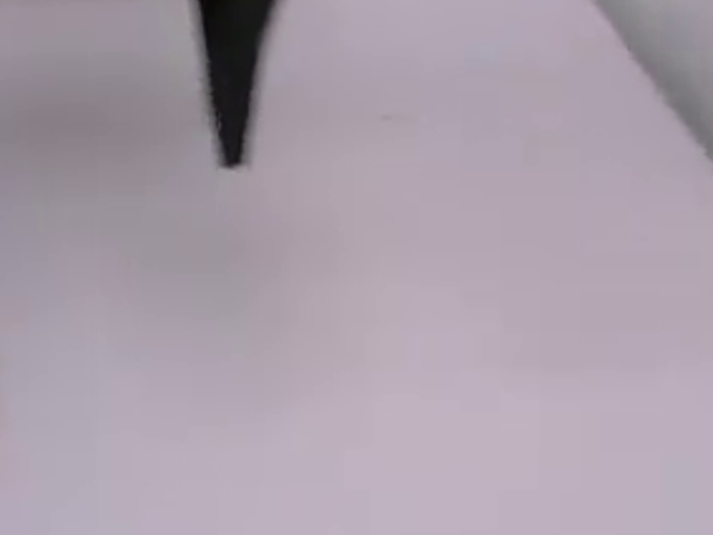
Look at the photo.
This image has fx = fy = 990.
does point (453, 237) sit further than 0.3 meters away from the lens yes
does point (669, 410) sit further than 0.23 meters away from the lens yes
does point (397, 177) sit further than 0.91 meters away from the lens no
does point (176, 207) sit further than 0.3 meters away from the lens yes
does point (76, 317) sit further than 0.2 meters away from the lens yes
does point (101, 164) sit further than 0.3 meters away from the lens yes
